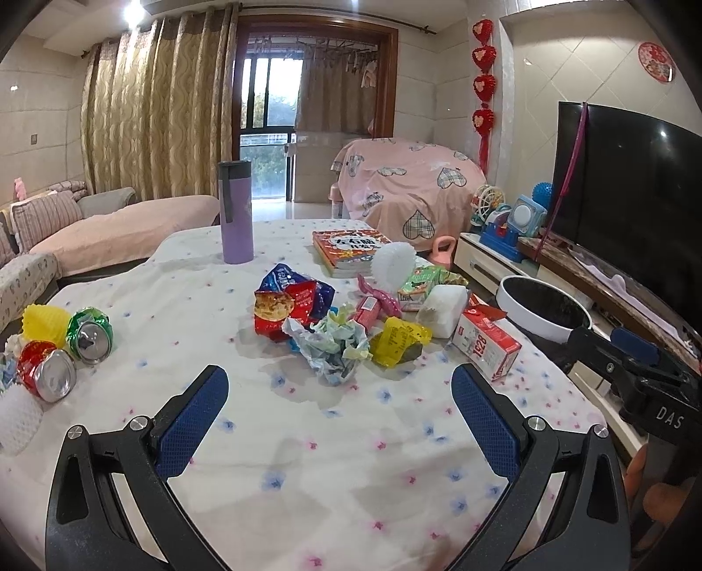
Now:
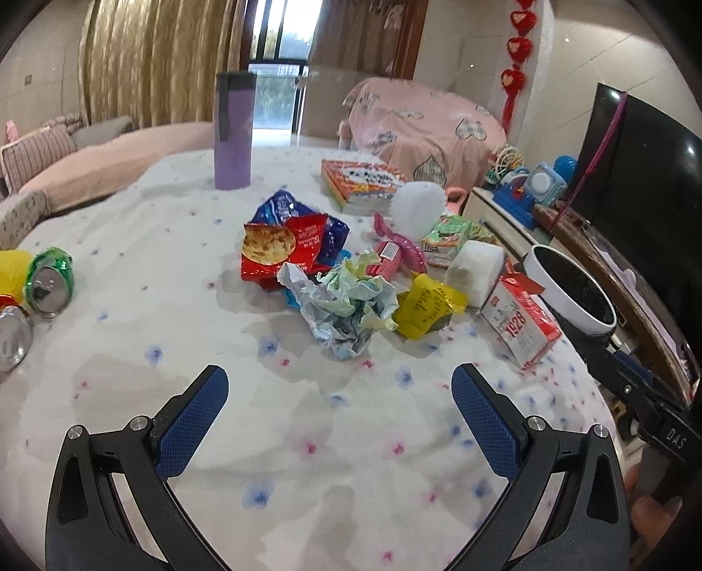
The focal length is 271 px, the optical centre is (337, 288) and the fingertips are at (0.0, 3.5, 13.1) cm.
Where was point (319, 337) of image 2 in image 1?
[314, 367]
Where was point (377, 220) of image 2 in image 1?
[360, 280]
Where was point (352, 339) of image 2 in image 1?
[341, 369]
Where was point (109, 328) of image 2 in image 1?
[147, 372]
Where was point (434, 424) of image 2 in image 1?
[411, 427]
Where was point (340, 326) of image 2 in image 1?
[331, 361]
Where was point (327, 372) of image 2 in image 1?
[323, 395]
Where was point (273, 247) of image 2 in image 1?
[277, 308]
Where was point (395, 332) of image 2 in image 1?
[373, 362]
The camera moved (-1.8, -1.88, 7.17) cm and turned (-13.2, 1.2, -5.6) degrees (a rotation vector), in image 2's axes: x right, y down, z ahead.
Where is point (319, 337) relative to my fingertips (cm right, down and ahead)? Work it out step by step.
Match in image 1: (314, 367)
Lens distortion: small
Corrected for the turn = (314, 367) rotated by (13.2, -1.2, 5.6) degrees = (305, 300)
Shift in y = 300 - 337 = -37 px
Pixels from centre = 300 - 288 = 12 px
Depth = (focal length × move down - pixels from centre × move ahead) / shift = (271 × (-1.88) - 12 × 7.17) / (-37) = (-509.48 - 86.04) / (-37) = -595.52 / (-37) = 16.1 cm
Right of the camera = (x - centre x) × depth / focal length = (319 - 337) × 16.1 / 271 = -1.1 cm
Down from the camera = (y - centre y) × depth / focal length = (337 - 288) × 16.1 / 271 = 2.9 cm
From the fingertips = (right, down, depth) - fingertips = (-1.1, 2.9, 16.1) - (0.0, 3.5, 13.1) = (-1.1, -0.6, 3.0) cm
Is that point where the fingertips would close? no
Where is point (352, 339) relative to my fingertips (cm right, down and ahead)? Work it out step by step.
Match in image 1: (341, 369)
Lens distortion: too large to triangulate
Depth ≈ 18.7 cm
Right of the camera = (x - centre x) × depth / focal length = (352 - 337) × 18.7 / 271 = 1.0 cm
Down from the camera = (y - centre y) × depth / focal length = (339 - 288) × 18.7 / 271 = 3.5 cm
From the fingertips = (right, down, depth) - fingertips = (1.0, 3.5, 18.7) - (0.0, 3.5, 13.1) = (1.0, 0.0, 5.6) cm
Is that point where the fingertips would close? no
